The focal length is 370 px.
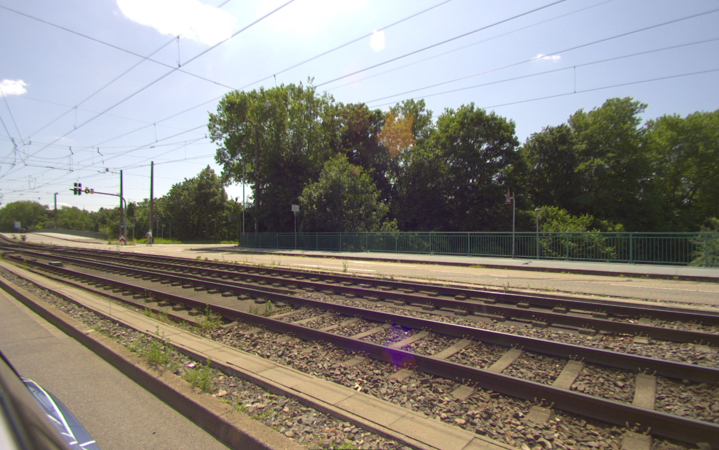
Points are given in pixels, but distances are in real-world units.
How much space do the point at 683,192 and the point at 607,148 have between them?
2138 centimetres

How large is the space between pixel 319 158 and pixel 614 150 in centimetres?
3506

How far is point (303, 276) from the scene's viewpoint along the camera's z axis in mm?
11751

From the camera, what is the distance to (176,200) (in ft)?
209

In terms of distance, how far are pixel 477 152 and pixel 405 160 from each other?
16033 millimetres

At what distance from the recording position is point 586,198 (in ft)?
136

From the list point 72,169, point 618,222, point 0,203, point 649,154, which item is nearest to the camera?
point 72,169

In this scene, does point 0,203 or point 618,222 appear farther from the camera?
point 0,203

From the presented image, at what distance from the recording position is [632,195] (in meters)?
43.4

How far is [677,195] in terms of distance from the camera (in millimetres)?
48409

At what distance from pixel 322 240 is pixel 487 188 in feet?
53.3

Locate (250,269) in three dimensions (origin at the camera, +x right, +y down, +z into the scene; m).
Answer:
(-3.78, 1.61, 13.65)

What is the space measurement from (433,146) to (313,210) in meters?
15.8

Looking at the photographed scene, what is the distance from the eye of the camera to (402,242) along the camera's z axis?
36.1 meters

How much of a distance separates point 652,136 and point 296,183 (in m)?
43.3

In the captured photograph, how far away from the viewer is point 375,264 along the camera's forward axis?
16853 millimetres

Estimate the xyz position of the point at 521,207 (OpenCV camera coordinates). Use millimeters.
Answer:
(17424, -1640, 38850)

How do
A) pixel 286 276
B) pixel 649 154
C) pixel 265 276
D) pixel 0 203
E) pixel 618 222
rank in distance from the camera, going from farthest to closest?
1. pixel 0 203
2. pixel 649 154
3. pixel 618 222
4. pixel 286 276
5. pixel 265 276

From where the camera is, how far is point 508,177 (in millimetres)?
36034

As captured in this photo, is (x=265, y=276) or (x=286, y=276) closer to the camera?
(x=265, y=276)

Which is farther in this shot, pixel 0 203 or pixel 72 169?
pixel 0 203

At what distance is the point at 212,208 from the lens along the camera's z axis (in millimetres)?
59396

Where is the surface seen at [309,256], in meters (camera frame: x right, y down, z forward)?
(-2.74, 1.94, 22.95)
